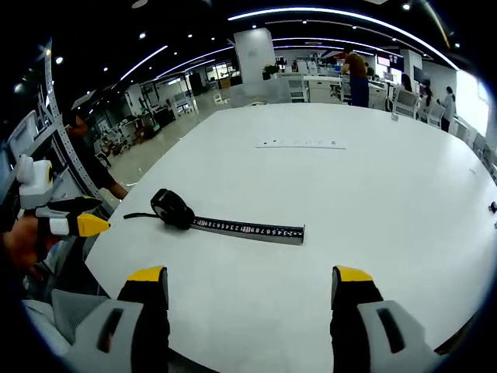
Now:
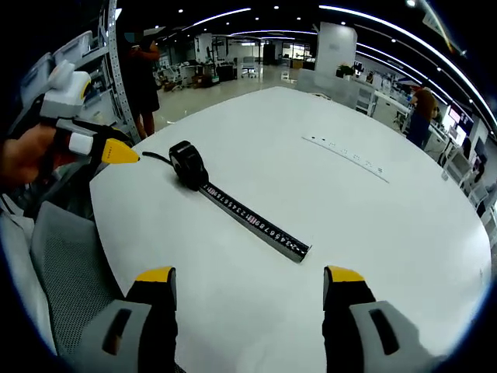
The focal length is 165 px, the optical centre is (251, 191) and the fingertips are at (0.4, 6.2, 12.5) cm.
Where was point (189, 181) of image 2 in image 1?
[179, 223]
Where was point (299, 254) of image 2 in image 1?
[298, 237]
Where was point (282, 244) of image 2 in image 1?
[280, 236]
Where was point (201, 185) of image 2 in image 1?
[191, 222]
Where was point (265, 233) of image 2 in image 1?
[263, 234]
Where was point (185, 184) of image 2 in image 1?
[176, 227]
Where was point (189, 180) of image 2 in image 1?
[179, 222]
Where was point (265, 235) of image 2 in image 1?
[263, 236]
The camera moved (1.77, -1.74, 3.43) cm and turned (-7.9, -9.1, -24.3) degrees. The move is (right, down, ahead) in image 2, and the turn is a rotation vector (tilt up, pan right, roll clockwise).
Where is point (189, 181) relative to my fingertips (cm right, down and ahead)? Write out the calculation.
Match in image 1: (179, 223)
Lens distortion: too large to triangulate
Estimated depth ≈ 30.5 cm
Right of the camera ≈ -12.0 cm
Down from the camera ≈ -2.1 cm
From the fingertips = (right, down, depth) − fingertips = (-12.0, -2.1, 30.5) − (0.4, 6.2, 12.5) = (-12.4, -8.3, 18.0) cm
Would closing now pinch that exact spot? no
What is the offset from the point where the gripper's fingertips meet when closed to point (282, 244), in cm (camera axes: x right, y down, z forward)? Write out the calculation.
Match in image 1: (280, 236)
Lens distortion: small
With the camera's turn undone = (280, 236) rotated by (7.9, 9.1, 24.3) degrees = (289, 227)
Parallax in y = 227 − 244 = -17 px
Pixels from centre = 227 − 191 = 36 px
Depth = (focal length × move down − pixels from centre × move ahead) / parallax = (165 × (-1.74) − 36 × 3.43) / (-17) = (-287.1 − 123.48) / (-17) = -410.58 / (-17) = 24.2 cm
Right of the camera ≈ 4.7 cm
Down from the camera ≈ 8.0 cm
From the fingertips = (right, down, depth) − fingertips = (4.7, 8.0, 24.2) − (0.4, 6.2, 12.5) = (4.3, 1.8, 11.7) cm
Would closing now pinch that exact spot? no
